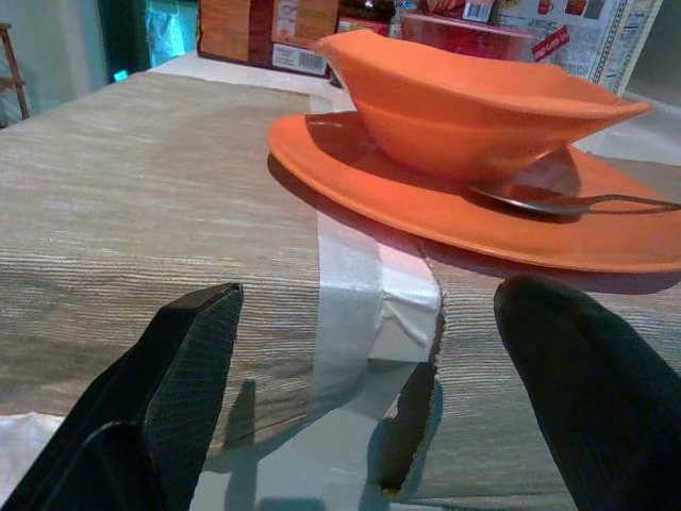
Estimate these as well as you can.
camera distance the bowl stand blurred packages at (267,31) minus the grey-beige cloth at (128,201) (millimetres)	323
camera distance the spoon at (553,199) minus pixel (253,368) (millimetres)	69
camera distance the orange plate at (597,230) minus the orange bowl at (468,105) (millimetres)	31
pixel (434,473) vs pixel (256,476) nearer	pixel (434,473)
pixel (18,431) z distance from camera (millimetres)	187
sensor-to-pixel (590,479) distance (millimetres)	70
